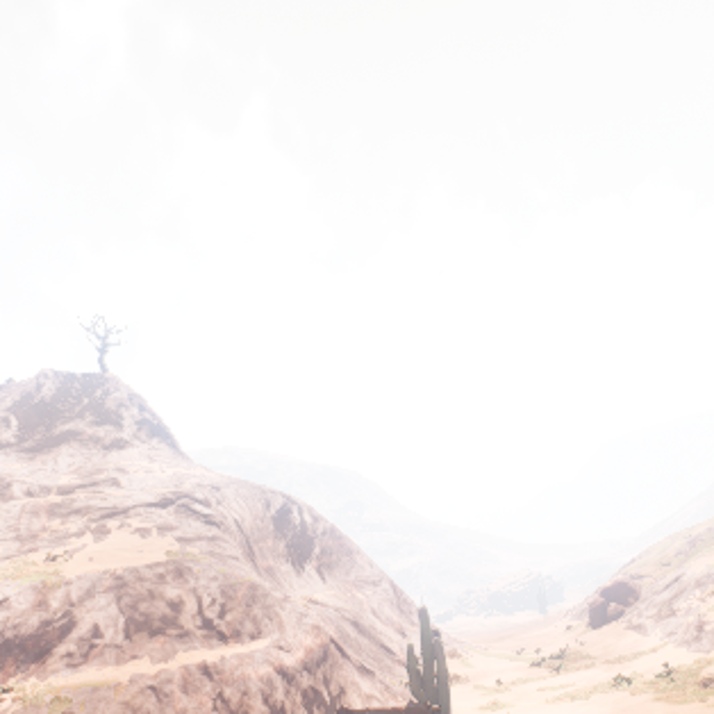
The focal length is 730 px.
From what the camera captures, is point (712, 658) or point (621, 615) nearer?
point (712, 658)

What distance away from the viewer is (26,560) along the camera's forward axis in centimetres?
2828

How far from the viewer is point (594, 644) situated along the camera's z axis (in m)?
39.8

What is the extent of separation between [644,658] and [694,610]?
522 centimetres

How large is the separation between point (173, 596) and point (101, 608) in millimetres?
2199

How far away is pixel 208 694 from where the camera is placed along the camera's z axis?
2093cm

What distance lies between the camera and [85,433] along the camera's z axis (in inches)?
1760

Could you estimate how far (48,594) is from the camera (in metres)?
24.5

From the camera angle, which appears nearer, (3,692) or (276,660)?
(3,692)

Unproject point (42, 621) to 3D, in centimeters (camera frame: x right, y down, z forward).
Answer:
(-913, 806, 2354)

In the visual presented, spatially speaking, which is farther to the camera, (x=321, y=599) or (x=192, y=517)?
(x=321, y=599)

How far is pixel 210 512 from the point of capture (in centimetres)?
3671

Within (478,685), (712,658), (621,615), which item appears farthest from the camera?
(621,615)

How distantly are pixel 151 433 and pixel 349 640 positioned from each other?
19.2m

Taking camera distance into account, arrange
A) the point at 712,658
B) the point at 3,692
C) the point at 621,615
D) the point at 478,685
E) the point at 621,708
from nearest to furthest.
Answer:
the point at 3,692
the point at 621,708
the point at 712,658
the point at 478,685
the point at 621,615

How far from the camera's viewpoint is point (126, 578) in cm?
2536

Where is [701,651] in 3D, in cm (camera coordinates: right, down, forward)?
(1471, 1264, 2849)

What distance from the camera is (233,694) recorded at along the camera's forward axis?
21.4m

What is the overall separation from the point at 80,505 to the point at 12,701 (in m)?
14.9

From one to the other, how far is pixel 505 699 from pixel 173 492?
18.5 meters

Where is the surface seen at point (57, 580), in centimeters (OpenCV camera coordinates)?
(-928, 732, 2518)

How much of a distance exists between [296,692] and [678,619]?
22552 mm

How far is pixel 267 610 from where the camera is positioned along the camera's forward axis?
2563cm
